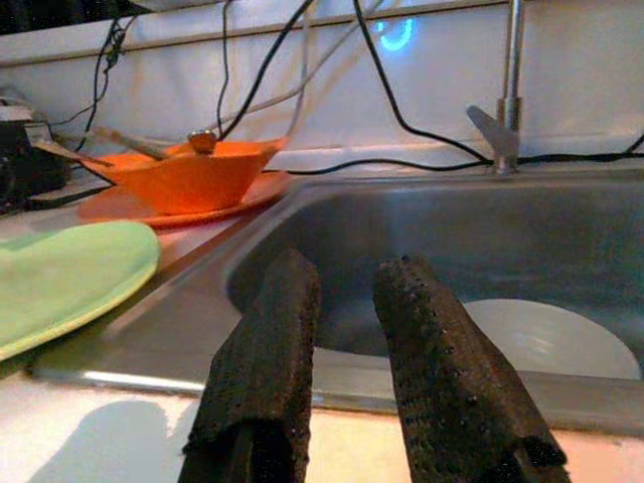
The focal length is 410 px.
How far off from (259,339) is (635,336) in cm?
50.1

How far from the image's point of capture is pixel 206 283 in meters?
0.241

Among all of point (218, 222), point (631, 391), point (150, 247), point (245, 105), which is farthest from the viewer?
point (245, 105)

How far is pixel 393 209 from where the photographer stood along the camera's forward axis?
47.4 centimetres

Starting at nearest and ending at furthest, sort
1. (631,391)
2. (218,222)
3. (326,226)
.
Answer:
(631,391), (218,222), (326,226)

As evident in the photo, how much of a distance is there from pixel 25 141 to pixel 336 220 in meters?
0.482

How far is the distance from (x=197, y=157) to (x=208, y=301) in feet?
0.511

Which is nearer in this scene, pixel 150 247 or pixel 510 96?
pixel 150 247

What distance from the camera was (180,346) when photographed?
0.578ft

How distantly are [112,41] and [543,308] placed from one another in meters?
0.638

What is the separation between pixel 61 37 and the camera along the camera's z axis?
600 mm

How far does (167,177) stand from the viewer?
339 mm

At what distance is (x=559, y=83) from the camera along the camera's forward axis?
48.9cm

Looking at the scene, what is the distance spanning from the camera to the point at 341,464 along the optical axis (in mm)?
114

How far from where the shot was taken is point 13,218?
466mm

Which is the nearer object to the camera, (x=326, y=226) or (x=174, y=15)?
(x=326, y=226)

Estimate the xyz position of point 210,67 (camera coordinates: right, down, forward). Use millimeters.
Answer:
(-156, -234, 562)

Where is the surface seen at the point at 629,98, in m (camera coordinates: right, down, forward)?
(0.366, -0.163, 0.479)

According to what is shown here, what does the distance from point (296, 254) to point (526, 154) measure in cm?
50.4

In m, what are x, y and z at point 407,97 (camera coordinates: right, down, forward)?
(0.109, -0.178, 0.519)

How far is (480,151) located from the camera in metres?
0.510

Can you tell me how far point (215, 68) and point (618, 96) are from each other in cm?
51.3

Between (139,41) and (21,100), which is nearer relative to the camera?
(139,41)
